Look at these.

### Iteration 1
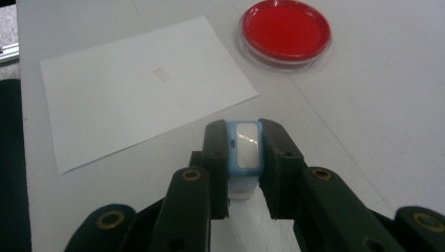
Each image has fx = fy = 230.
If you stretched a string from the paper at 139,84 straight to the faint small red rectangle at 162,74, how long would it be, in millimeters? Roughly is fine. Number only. 20
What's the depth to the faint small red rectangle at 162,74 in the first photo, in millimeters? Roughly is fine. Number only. 186
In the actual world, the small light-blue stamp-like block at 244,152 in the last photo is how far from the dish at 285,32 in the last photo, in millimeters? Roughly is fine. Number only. 147

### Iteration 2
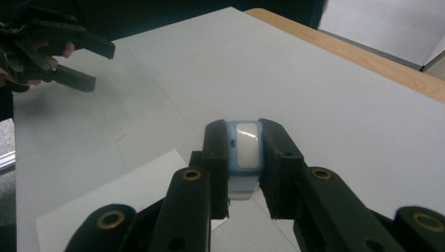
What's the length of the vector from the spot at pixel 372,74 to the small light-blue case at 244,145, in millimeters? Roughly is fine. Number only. 367
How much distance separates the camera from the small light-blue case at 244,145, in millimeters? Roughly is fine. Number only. 90
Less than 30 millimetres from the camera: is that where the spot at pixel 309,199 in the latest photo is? no
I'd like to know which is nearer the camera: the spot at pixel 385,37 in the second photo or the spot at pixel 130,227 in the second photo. spot at pixel 130,227 in the second photo
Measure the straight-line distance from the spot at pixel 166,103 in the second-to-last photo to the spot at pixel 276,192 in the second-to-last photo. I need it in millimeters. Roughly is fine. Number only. 121
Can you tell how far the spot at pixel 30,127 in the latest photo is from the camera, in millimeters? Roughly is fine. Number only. 306
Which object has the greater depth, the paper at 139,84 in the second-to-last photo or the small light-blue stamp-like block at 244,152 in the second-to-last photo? paper
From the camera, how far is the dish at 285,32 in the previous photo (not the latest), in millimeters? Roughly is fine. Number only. 195
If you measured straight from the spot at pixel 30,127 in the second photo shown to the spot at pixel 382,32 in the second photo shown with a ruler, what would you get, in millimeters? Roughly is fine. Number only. 1773
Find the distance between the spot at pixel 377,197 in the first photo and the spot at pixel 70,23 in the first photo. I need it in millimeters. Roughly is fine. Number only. 288
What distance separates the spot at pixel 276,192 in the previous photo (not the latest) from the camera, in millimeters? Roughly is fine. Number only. 77
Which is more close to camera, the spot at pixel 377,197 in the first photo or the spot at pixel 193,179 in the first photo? spot at pixel 193,179 in the first photo
